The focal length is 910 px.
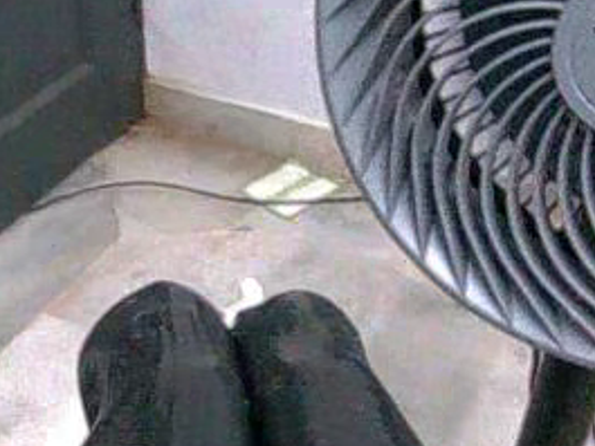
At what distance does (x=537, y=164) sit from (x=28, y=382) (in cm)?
84.9

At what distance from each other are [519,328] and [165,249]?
92.5cm

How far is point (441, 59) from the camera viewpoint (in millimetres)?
380

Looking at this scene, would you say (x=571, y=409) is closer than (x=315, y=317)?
No

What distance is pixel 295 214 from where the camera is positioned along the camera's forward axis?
1.34 m

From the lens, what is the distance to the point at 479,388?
3.573 ft

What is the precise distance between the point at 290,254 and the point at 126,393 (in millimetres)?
1195

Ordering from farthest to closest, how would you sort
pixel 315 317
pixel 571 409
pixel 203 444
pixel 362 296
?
pixel 362 296 → pixel 571 409 → pixel 315 317 → pixel 203 444

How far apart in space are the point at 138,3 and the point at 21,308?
52.8cm

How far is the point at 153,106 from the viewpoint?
1.50 metres

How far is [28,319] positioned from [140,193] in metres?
0.30

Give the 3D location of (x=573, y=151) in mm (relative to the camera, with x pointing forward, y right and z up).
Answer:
(354, 98, 25)

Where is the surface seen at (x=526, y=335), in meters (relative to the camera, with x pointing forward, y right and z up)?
(0.382, 0.090, -0.046)

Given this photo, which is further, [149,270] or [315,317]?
[149,270]

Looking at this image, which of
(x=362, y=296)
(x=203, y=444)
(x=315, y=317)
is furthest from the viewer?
(x=362, y=296)

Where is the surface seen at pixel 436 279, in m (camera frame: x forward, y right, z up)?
(0.400, 0.057, -0.025)

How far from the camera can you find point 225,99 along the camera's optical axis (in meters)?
1.44

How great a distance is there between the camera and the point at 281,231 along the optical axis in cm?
130.7

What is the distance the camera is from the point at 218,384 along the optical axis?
7.6 cm

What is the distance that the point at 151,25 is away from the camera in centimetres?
144.0

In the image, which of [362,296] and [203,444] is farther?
[362,296]

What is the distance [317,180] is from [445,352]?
1.225 ft

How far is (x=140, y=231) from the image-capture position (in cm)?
129.7
